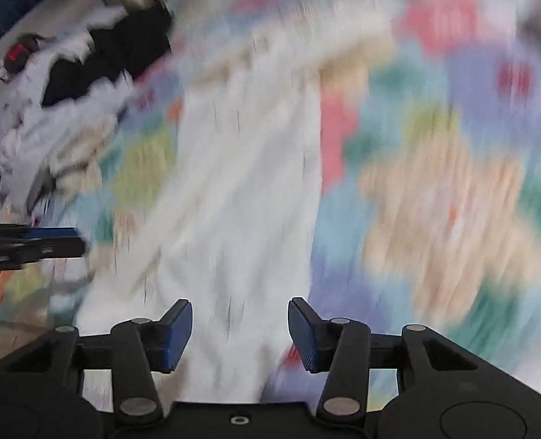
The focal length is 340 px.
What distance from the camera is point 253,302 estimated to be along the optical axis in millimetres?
277

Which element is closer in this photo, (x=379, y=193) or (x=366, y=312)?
(x=366, y=312)

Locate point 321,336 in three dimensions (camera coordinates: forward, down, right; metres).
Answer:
(0.102, 0.036, 0.016)

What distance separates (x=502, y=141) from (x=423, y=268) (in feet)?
0.46

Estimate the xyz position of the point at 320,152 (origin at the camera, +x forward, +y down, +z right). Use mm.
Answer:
(326, -64, 48)

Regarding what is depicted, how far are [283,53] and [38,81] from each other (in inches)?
19.82

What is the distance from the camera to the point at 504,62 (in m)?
0.28

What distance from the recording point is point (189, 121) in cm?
46.3

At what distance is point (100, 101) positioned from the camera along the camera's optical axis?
0.55 metres

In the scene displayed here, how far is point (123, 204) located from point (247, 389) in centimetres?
30.3

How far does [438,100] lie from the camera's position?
0.973ft

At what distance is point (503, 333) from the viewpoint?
17.9cm

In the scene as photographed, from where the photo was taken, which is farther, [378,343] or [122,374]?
[378,343]

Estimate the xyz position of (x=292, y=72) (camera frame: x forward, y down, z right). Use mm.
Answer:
(420, -190, 32)

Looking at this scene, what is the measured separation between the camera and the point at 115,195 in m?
0.45

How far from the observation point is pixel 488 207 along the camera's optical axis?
22.3 centimetres

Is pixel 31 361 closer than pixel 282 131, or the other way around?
pixel 31 361

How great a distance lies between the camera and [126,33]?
2.148ft

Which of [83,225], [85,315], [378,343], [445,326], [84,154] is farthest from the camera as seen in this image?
[84,154]

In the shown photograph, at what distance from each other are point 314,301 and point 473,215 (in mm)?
139

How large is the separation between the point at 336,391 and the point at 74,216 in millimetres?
523

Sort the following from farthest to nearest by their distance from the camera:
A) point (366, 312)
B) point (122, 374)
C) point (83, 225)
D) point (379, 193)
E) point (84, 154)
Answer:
point (84, 154) > point (83, 225) > point (379, 193) > point (366, 312) > point (122, 374)
